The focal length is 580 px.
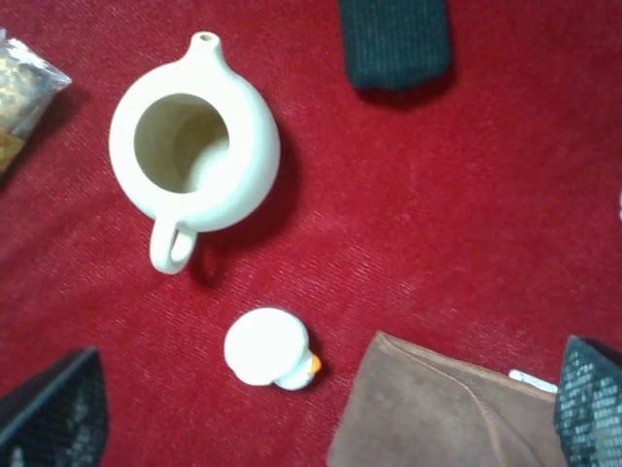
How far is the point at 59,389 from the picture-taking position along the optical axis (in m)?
0.094

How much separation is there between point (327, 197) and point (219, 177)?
0.252 ft

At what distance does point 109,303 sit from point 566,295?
266 mm

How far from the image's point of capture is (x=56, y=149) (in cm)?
34.8

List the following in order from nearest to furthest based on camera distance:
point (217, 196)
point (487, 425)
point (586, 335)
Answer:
point (217, 196) < point (487, 425) < point (586, 335)

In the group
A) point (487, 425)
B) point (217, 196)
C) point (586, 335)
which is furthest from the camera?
point (586, 335)

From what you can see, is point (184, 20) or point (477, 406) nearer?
point (477, 406)

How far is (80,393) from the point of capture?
0.331 feet

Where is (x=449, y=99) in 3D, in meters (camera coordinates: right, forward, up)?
(0.079, 0.332, 0.077)

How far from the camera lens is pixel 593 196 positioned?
33.1 cm

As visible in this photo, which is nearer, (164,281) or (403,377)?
(403,377)

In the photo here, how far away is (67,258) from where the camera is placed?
1.155 ft

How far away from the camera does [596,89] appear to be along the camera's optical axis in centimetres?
32.8

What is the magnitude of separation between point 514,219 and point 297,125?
5.31 inches

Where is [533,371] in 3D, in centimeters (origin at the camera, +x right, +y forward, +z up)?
(12.9, 34.0, -7.7)

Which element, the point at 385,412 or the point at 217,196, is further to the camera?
the point at 385,412

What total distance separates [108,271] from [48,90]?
10.7cm

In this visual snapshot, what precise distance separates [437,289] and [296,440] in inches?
4.85

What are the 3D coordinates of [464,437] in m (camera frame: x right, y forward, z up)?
(0.084, 0.321, -0.109)

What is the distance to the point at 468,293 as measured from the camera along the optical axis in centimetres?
33.9

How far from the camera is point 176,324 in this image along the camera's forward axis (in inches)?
13.83

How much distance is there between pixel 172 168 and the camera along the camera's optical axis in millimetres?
335

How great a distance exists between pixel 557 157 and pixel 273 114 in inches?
6.37
